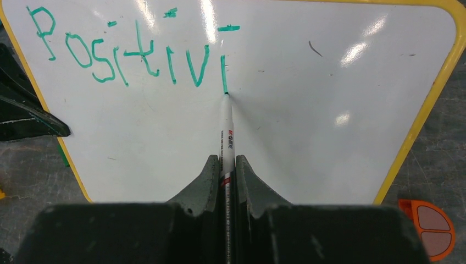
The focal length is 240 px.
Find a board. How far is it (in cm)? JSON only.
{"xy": [337, 67], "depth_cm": 15.8}
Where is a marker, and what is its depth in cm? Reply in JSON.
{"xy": [227, 143], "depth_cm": 13.9}
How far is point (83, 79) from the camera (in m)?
0.22
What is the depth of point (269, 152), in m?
0.21
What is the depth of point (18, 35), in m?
0.21
